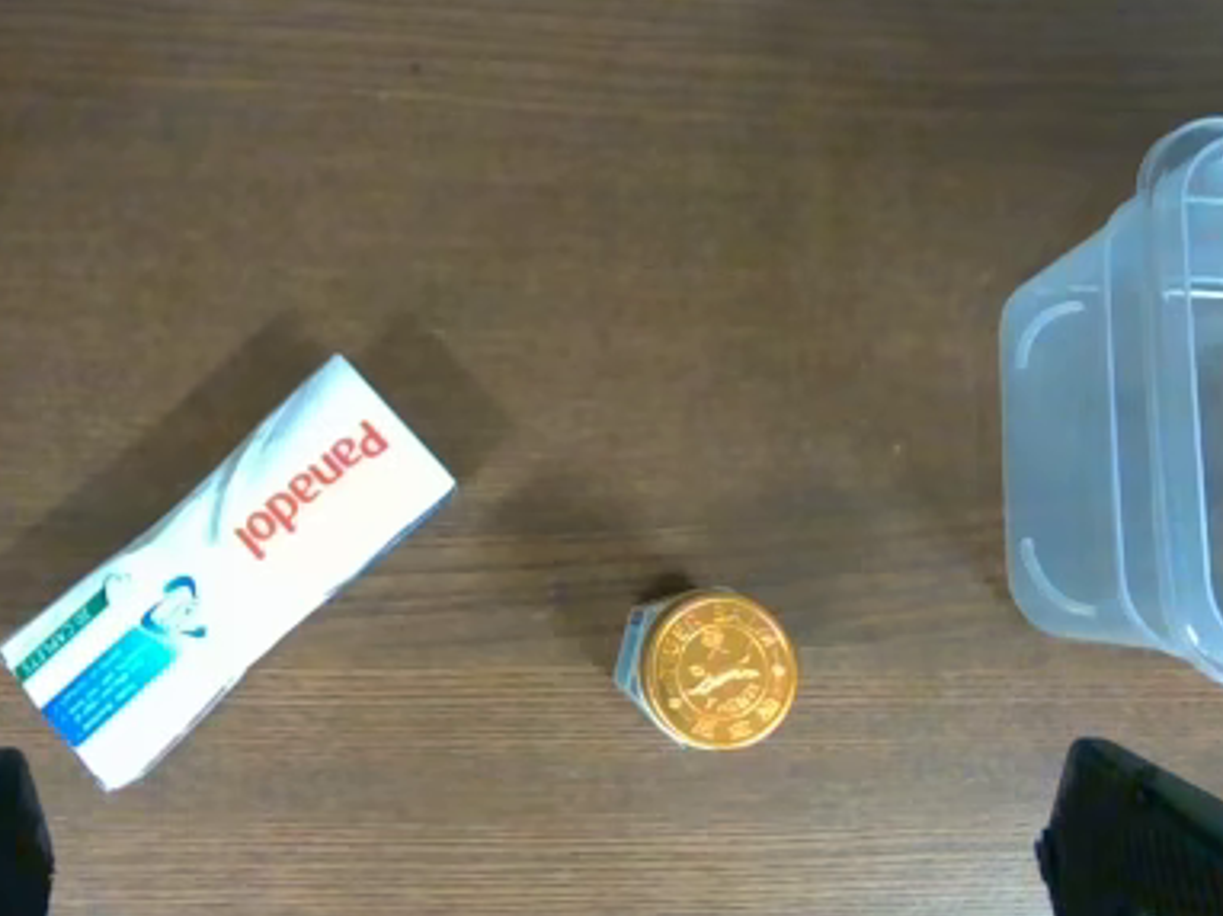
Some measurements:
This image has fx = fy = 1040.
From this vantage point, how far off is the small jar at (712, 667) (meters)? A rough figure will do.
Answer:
0.26 m
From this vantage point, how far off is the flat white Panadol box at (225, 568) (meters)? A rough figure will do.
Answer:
0.28 m
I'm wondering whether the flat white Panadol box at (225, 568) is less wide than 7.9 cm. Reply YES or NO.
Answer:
YES
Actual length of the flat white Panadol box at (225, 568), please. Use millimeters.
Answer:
120 mm
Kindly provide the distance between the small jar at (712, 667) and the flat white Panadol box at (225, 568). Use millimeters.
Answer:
130 mm
